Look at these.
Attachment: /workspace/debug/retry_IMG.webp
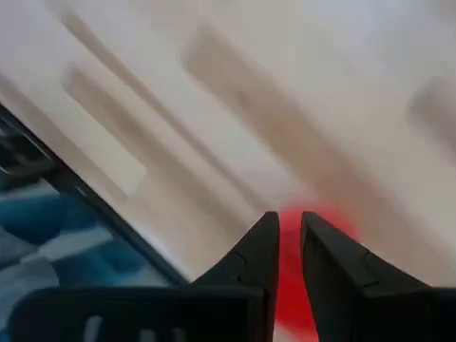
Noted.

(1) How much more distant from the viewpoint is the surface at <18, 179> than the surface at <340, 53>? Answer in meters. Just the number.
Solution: 0.054
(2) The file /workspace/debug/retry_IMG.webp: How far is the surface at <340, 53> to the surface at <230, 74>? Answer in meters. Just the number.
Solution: 0.081
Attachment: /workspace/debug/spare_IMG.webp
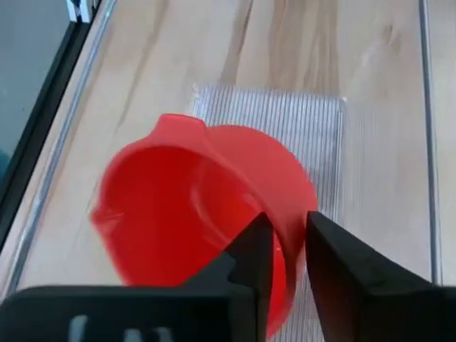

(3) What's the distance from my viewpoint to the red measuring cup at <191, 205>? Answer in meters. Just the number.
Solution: 0.155
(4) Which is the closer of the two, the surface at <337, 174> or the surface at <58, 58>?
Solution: surface at <337, 174>
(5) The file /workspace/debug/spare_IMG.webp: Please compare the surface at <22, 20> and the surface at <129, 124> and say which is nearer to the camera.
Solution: surface at <129, 124>
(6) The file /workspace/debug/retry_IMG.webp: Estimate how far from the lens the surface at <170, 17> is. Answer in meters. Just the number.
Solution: 0.240
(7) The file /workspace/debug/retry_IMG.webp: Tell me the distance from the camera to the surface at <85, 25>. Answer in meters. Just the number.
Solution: 0.263
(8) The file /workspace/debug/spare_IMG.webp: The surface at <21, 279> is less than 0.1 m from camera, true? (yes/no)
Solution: No
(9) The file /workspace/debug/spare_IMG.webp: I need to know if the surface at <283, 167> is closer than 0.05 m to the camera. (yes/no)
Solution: No
